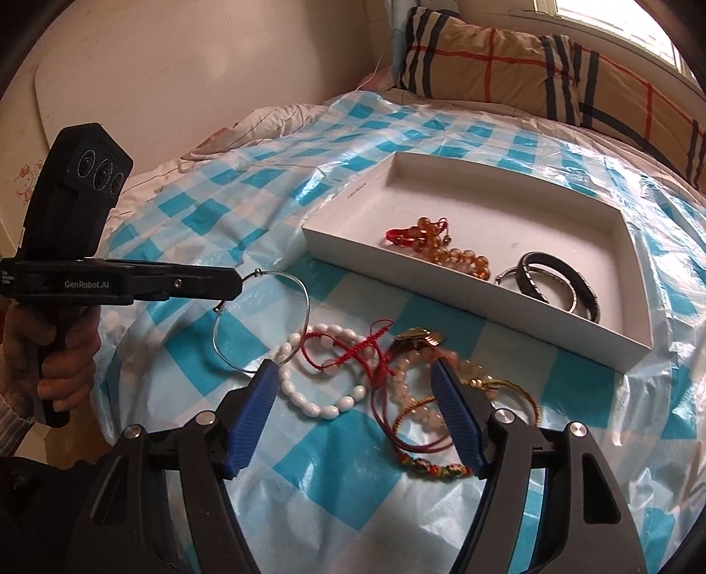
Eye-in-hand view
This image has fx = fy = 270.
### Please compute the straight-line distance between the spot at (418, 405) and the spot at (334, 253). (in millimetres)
Approx. 136 mm.

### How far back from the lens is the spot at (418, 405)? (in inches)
Approx. 5.3 in.

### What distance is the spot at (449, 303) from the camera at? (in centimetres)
Approx. 18.2 cm.

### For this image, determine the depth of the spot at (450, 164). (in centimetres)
Approx. 27.8 cm.

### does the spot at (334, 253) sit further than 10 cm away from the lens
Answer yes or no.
Yes.

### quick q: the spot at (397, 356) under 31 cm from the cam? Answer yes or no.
Yes.

